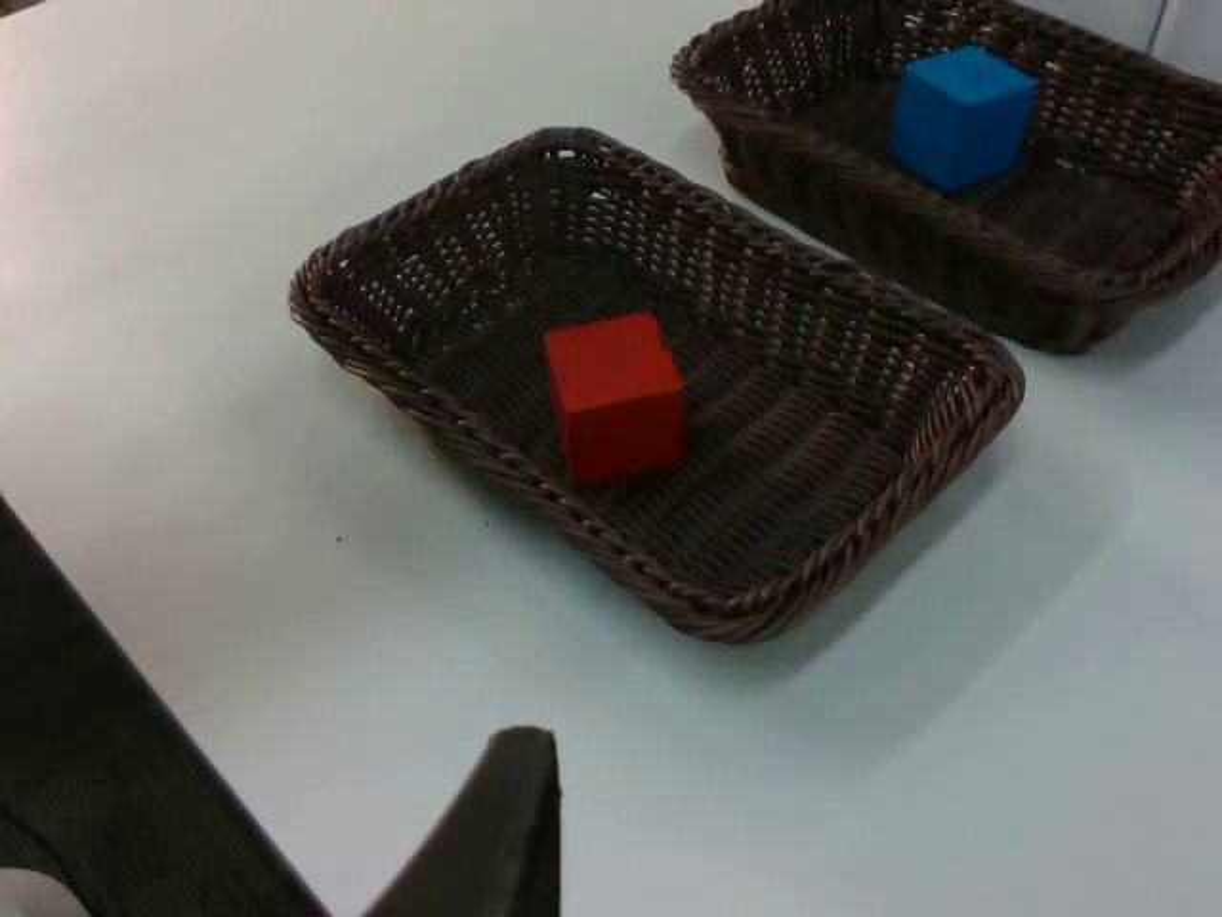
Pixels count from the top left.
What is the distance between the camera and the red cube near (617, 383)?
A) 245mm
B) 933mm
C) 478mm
C
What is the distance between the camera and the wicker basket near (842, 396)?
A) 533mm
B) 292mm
A
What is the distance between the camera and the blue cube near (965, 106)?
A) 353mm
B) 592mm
B
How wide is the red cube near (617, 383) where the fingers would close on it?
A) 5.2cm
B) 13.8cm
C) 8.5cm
A
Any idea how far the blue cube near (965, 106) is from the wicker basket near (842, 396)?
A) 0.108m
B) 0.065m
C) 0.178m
C
